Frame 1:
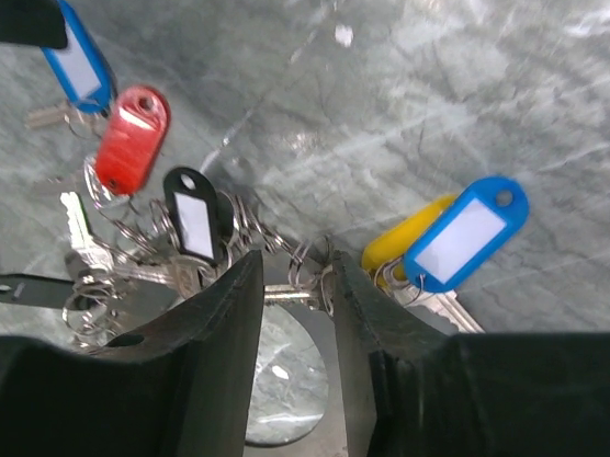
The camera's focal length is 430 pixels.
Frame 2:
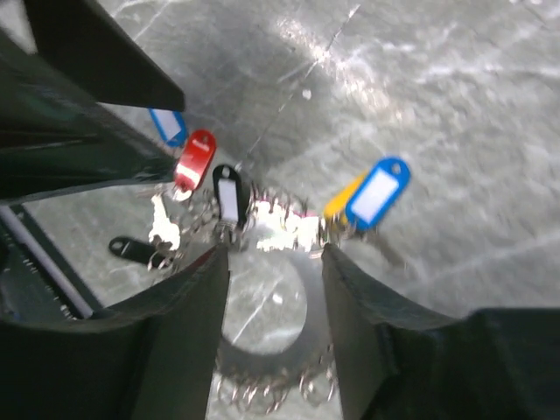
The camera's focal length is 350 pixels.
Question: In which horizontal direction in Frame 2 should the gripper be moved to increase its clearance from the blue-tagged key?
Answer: Left.

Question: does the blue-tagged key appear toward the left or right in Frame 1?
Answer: Left.

